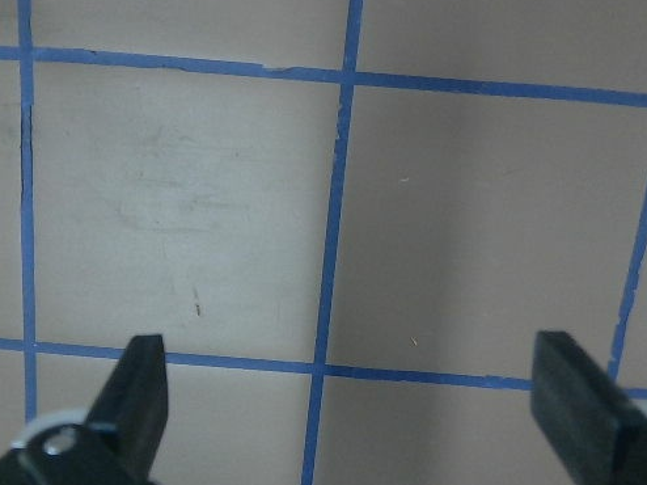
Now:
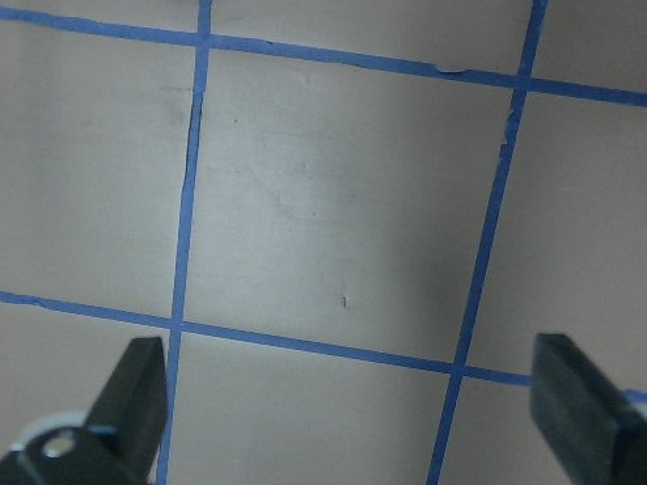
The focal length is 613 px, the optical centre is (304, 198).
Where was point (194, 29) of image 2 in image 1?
[16, 43]
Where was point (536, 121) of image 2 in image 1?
[366, 114]
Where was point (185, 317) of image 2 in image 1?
[37, 338]
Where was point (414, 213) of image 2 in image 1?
[257, 214]
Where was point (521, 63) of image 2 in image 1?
[345, 58]
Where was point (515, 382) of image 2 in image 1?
[377, 377]
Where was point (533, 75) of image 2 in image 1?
[358, 69]
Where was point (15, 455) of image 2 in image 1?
on the gripper
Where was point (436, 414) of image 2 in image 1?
[304, 417]
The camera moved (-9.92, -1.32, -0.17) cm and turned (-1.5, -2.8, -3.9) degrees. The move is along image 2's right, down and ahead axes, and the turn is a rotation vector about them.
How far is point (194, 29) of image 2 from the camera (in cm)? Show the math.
Match in image 1: (16, 43)
Lens distortion: small
Corrected for the turn = (16, 43) rotated by (1.5, 2.8, 3.9) degrees = (61, 11)
Disparity in x = 61 − 194 = -133 px
Pixels from centre = 61 − 304 = -243 px
Depth = (focal length × move right − pixels from centre × move ahead) / disparity = (613 × (-9.92) − (-243) × (-0.17)) / (-133) = (-6080.96 − 41.31) / (-133) = -6122.27 / (-133) = 46.0 cm
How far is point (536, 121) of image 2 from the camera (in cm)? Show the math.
Match in image 1: (366, 114)
Lens distortion: small
Corrected for the turn = (366, 114) rotated by (1.5, 2.8, 3.9) degrees = (403, 102)
Disparity in x = 403 − 536 = -133 px
Pixels from centre = 403 − 304 = 99 px
Depth = (focal length × move right − pixels from centre × move ahead) / disparity = (613 × (-9.92) − 99 × (-0.17)) / (-133) = (-6080.96 − (-16.83)) / (-133) = -6064.13 / (-133) = 45.6 cm
